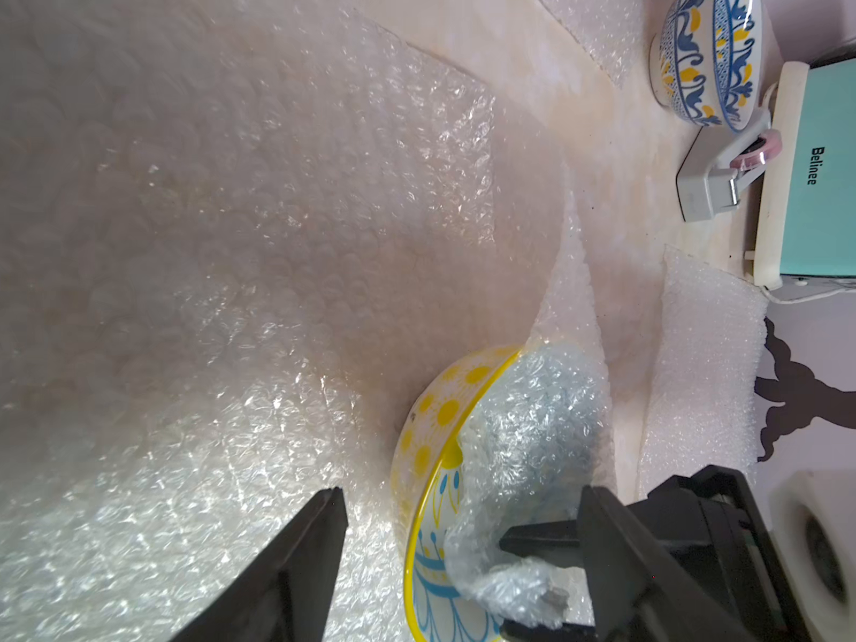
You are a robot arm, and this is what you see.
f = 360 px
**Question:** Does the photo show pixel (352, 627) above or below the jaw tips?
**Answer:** Below

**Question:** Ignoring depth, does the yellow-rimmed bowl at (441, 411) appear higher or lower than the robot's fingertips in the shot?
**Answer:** Higher

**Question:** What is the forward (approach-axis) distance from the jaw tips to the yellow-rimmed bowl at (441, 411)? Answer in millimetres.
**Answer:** Approximately 39 millimetres

